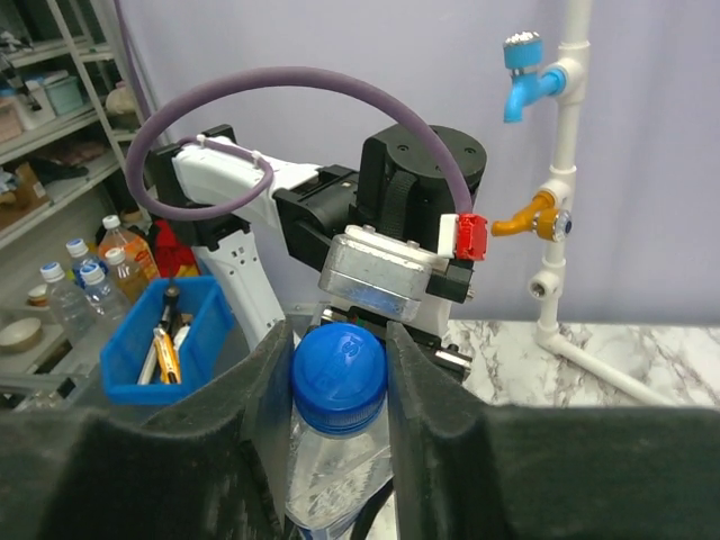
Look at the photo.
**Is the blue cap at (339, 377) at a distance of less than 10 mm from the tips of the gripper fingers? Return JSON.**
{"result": false}

